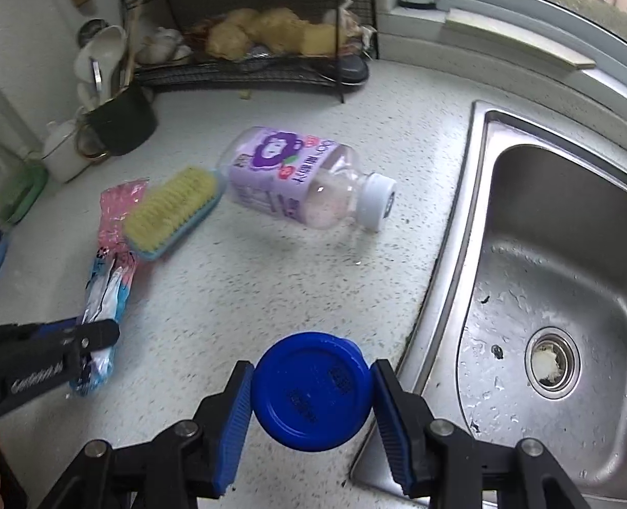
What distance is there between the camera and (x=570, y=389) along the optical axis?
297 millimetres

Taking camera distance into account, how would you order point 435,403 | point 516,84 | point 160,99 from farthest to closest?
1. point 160,99
2. point 516,84
3. point 435,403

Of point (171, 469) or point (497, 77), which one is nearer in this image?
point (171, 469)

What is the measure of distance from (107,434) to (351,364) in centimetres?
21.4

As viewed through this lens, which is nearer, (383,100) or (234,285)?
(234,285)

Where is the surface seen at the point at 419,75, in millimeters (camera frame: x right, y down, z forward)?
(140, -244, 355)

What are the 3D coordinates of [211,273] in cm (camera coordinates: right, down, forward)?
(-7.9, 1.4, 23.4)

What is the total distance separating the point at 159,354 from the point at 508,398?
39.4 cm

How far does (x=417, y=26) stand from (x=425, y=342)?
400mm

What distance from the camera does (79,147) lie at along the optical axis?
0.327 metres

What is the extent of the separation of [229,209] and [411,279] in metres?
0.162

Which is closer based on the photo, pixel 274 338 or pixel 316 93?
pixel 274 338

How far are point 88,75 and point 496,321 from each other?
0.659 metres

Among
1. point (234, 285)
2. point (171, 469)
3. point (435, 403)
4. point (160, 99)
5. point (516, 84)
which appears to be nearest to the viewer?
point (171, 469)

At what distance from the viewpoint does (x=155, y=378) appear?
19.5cm

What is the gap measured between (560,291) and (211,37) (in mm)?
593

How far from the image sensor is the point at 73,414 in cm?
18.4

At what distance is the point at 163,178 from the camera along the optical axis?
30.8cm

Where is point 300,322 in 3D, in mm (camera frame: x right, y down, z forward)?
(-8, 45, 204)

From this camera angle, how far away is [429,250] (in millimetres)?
218

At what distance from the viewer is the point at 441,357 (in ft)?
0.589

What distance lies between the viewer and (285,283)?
22.0 cm

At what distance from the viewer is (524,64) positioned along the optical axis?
28.5 cm
